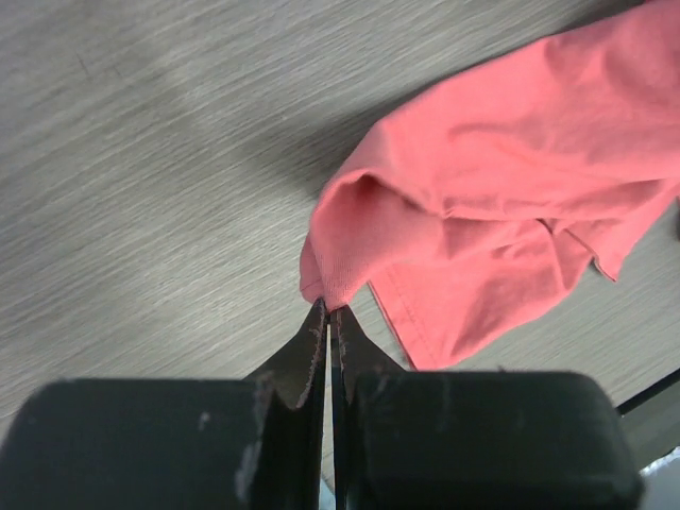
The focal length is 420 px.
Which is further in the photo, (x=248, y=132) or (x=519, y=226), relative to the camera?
(x=519, y=226)

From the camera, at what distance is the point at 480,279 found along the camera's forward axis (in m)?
0.322

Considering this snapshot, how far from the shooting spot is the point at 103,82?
0.219 m

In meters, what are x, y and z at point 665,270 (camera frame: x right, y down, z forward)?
(0.310, 0.012, 0.394)

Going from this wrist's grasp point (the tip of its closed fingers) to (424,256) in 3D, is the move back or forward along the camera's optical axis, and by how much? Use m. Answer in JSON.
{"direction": "forward", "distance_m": 0.127}

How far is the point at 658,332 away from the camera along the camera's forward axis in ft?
1.391

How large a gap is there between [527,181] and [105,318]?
29.5 cm

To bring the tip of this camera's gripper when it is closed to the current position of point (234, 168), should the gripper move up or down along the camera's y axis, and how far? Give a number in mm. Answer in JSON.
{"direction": "up", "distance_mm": 72}

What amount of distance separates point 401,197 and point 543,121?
0.399 ft

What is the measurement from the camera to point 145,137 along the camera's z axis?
233mm

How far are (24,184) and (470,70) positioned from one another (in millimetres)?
271

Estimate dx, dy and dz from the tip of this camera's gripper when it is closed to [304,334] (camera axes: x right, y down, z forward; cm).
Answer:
(-0.6, 0.2, -4.0)

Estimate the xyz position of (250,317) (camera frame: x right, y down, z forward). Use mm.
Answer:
(-63, 42, 291)

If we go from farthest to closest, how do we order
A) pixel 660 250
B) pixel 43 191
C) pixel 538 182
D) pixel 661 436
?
1. pixel 661 436
2. pixel 660 250
3. pixel 538 182
4. pixel 43 191

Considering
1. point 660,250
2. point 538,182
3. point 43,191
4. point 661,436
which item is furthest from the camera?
point 661,436

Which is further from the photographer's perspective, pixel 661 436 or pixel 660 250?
pixel 661 436

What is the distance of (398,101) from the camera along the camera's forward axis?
10.47 inches

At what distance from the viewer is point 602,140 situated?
282 mm

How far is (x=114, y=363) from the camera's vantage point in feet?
0.905

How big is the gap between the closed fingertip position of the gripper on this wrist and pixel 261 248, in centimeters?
13.8

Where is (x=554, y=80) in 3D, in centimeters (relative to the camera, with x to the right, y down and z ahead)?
(14.3, -11.9, 27.7)

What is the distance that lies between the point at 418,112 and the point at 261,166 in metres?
0.103

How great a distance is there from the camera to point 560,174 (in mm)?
290

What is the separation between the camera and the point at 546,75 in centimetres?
27.6

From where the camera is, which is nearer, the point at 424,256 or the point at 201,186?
the point at 201,186

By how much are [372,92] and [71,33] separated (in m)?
0.164

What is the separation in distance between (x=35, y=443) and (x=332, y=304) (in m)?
0.110
